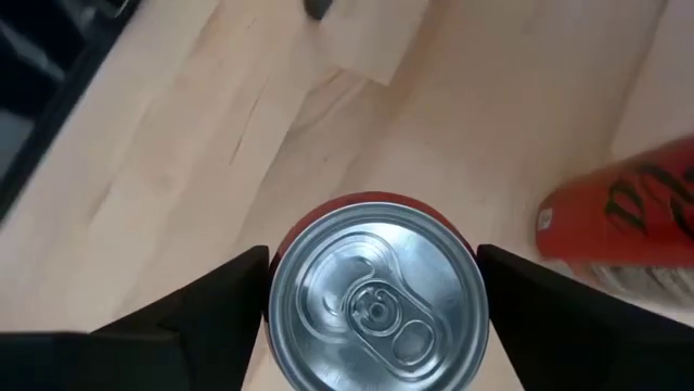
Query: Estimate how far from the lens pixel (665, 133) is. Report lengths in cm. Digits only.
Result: 20.9
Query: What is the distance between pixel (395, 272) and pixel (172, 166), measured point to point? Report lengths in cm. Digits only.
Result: 19.2
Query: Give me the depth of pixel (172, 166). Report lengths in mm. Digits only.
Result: 232
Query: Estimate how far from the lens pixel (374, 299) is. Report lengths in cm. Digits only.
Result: 9.2
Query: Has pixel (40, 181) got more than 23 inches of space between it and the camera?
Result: Nope
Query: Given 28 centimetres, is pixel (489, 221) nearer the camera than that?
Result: Yep
